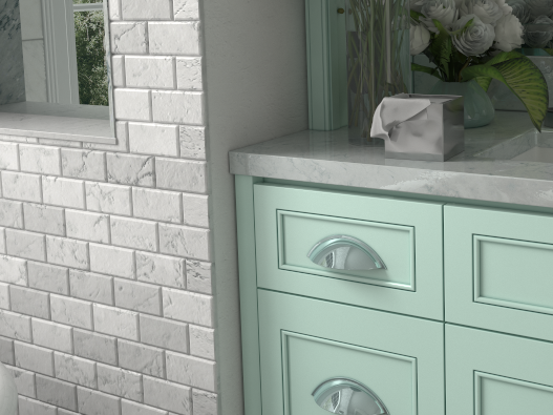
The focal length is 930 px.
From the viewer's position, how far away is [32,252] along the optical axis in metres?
2.13

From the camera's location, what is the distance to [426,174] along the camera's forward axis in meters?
1.60

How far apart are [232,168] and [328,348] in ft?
1.29

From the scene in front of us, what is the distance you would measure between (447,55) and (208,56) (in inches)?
21.5

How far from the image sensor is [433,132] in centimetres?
165

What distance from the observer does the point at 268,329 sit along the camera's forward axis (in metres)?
1.88

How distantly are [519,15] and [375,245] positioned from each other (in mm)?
810

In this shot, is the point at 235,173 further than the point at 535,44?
No

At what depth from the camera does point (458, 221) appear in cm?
159

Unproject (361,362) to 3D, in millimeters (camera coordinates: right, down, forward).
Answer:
(160, 289, 1782)

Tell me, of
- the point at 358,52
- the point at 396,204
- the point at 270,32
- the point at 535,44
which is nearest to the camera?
the point at 396,204

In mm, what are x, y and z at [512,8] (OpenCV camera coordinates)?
(512, -428, 1968)

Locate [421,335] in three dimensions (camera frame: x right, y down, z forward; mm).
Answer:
(259, 226, 1687)

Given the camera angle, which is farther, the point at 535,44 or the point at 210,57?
the point at 535,44

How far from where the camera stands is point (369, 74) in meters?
1.79

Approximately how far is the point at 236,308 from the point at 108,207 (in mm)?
339

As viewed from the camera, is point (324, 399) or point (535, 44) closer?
point (324, 399)

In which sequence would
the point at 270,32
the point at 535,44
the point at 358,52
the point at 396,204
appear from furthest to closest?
the point at 535,44, the point at 270,32, the point at 358,52, the point at 396,204

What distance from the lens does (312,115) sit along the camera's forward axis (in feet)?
6.73

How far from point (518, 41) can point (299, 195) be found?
2.03ft

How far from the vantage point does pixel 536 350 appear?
5.14 feet

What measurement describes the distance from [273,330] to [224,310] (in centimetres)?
11

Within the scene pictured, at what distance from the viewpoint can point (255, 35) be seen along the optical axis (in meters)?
1.87
